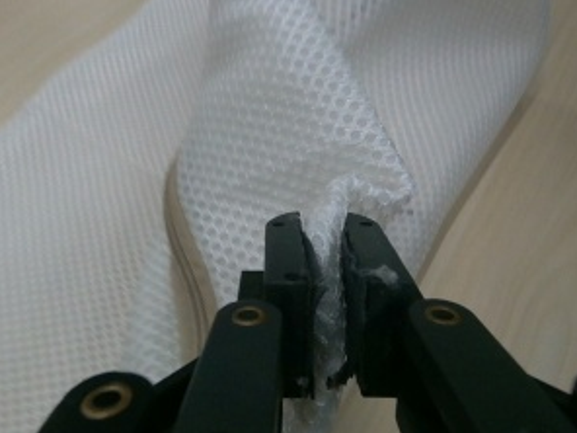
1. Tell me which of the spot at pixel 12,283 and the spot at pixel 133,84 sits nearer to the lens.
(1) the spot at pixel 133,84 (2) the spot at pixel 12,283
2
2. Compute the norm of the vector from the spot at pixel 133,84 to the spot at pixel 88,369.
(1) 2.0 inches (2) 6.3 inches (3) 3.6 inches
2
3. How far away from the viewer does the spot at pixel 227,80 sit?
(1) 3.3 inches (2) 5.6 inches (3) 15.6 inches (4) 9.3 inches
2
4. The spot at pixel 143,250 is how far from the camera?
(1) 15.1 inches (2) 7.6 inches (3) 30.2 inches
2
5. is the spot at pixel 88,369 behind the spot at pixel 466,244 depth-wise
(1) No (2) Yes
1
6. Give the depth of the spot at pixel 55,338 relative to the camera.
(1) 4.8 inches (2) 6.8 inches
2
